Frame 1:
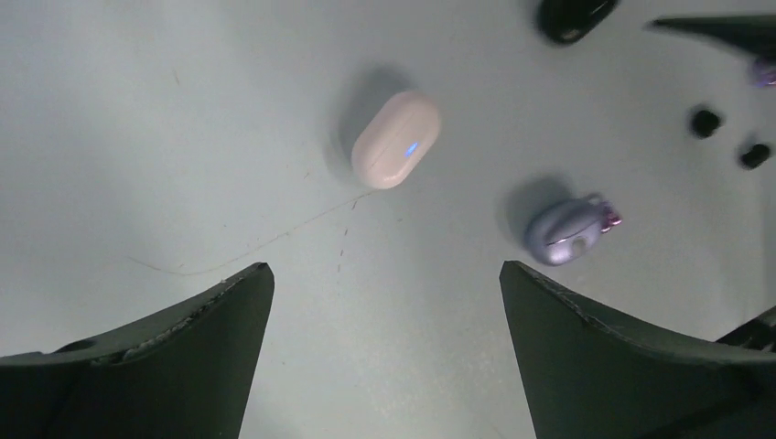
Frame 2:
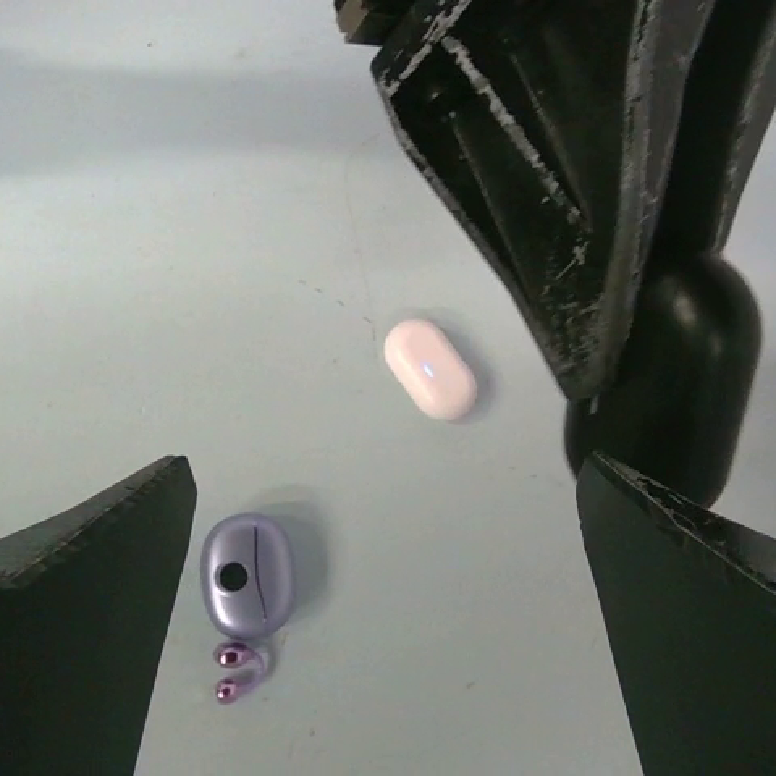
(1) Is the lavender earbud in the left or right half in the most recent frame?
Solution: left
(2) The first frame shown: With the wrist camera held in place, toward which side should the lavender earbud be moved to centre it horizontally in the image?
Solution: left
